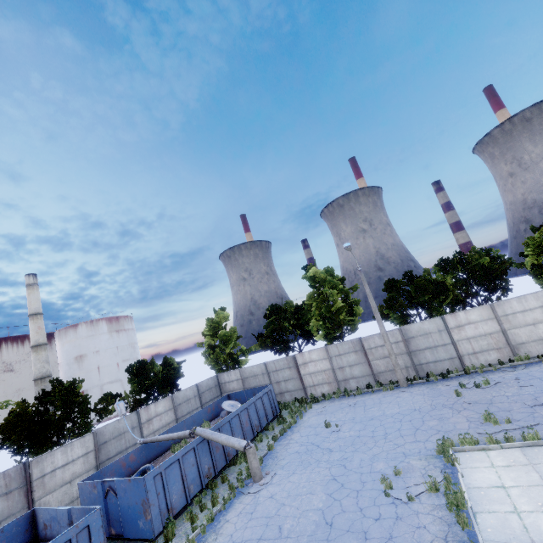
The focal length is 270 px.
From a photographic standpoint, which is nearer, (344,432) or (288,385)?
(344,432)

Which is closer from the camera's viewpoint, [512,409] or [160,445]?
[512,409]

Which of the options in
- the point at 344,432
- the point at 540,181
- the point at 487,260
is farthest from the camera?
the point at 540,181

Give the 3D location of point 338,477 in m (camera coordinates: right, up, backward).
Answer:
(2.68, -8.18, -10.79)

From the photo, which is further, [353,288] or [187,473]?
[353,288]

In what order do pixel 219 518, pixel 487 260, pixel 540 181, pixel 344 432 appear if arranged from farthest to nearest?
pixel 540 181 > pixel 487 260 > pixel 344 432 > pixel 219 518

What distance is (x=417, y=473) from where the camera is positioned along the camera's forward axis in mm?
9586

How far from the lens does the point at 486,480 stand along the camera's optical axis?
8.35m

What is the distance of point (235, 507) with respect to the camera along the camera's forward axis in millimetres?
10875

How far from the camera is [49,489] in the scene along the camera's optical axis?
13.3 m

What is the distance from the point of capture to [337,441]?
542 inches

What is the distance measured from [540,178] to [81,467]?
4360 inches

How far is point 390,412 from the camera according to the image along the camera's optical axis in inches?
598

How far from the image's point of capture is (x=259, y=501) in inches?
427

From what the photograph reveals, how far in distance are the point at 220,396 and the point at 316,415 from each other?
36.5 ft

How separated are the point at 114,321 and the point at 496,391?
55.2m

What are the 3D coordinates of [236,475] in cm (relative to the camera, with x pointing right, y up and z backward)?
(-175, -1012, -1347)

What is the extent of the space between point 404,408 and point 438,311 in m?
10.3

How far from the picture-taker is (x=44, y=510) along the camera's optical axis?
10500 millimetres

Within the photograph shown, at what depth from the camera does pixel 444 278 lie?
81.5 feet

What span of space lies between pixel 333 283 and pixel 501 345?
11937 mm

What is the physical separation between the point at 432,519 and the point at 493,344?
14230 mm

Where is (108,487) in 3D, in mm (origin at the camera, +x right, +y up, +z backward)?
(-6899, -9121, -11469)
